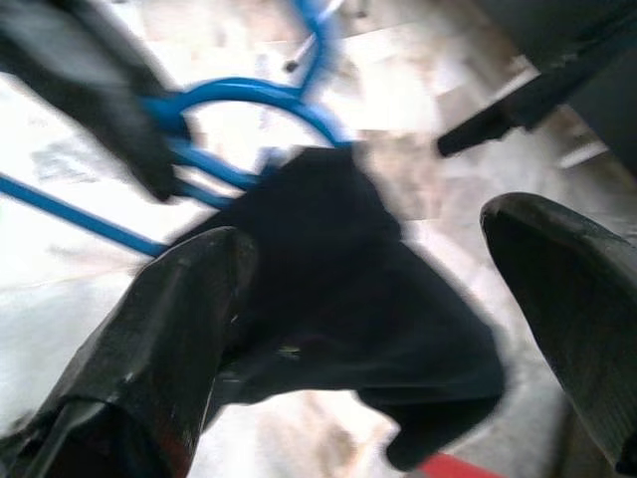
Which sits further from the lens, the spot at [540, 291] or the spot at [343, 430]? the spot at [343, 430]
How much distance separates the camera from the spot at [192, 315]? 6.9 cm
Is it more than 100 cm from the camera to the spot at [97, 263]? nope
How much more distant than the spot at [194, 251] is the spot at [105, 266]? 75.7 cm
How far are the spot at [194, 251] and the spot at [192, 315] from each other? 1.2 cm
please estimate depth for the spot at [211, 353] 7.7 cm
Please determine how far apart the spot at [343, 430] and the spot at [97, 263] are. 65.5 cm
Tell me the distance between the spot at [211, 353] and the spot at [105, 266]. 86.6 cm
